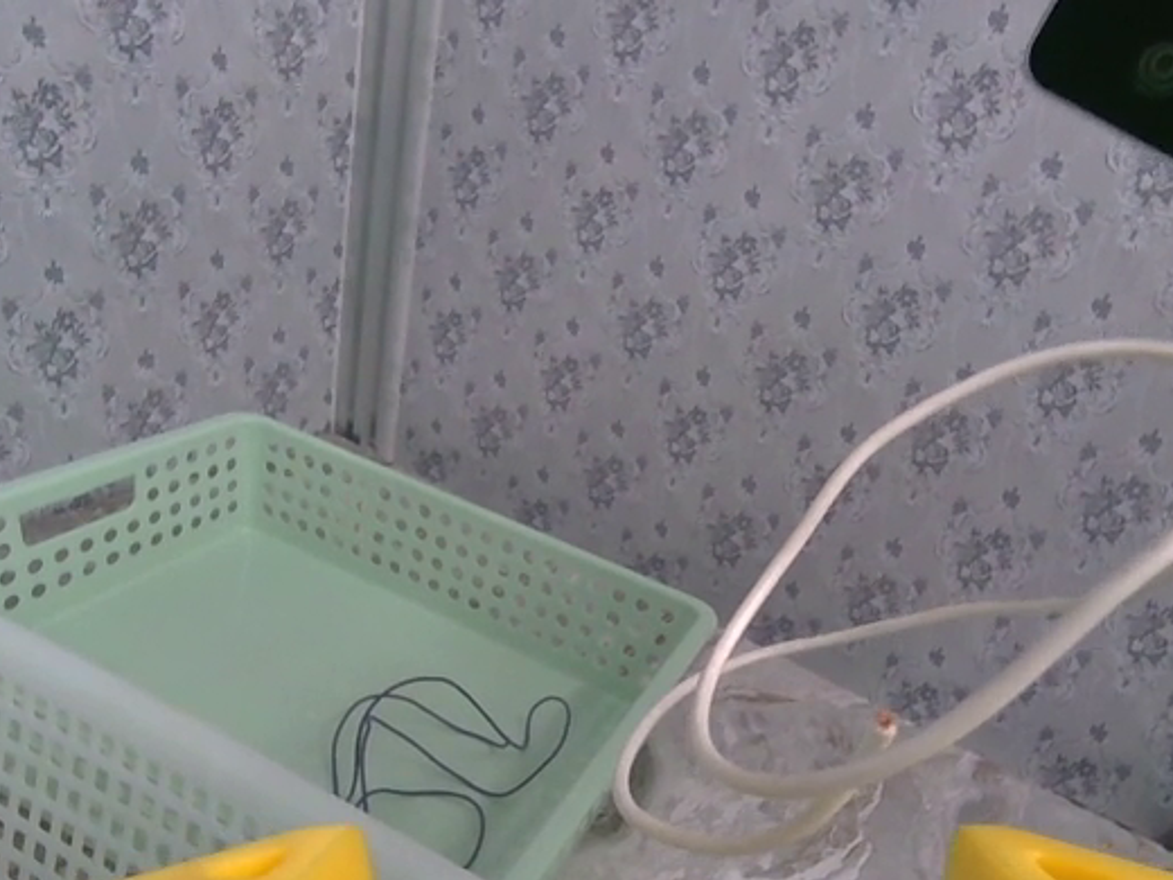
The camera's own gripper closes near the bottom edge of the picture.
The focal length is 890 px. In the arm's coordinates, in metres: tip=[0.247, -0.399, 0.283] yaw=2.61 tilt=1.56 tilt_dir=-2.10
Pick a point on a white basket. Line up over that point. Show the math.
White basket: pixel (59, 784)
Where the gripper would land: below the image
Offset right in the image ≈ -0.173 m
Offset up in the image ≈ 0.171 m
Image right, in the arm's axes = (cos(yaw), sin(yaw)) = (cos(2.61), sin(2.61)) = (-0.862, 0.507)
Image up, in the arm's axes = (-sin(yaw), cos(yaw)) = (-0.507, -0.862)
Move = offset right × image right + offset up × image up = -0.173 × (-0.862, 0.507) + 0.171 × (-0.507, -0.862) = (0.062, -0.235) m
New position = tip + move = (0.247, -0.399) + (0.062, -0.235) = (0.309, -0.634) m
Distance to move = √(0.062² + (-0.235)²) = 0.243 m
Already lined up (within 0.02 m)? 0.243 ≥ 0.02, so no
